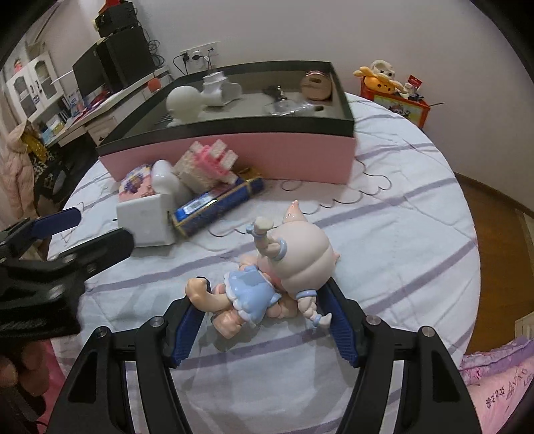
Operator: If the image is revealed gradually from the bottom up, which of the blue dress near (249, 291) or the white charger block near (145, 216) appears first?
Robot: the blue dress
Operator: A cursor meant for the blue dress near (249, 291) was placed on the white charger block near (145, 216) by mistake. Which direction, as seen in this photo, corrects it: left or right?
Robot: right
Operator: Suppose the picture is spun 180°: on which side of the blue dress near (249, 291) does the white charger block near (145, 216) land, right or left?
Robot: right
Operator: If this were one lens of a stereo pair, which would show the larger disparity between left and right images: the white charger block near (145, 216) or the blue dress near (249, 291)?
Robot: the blue dress
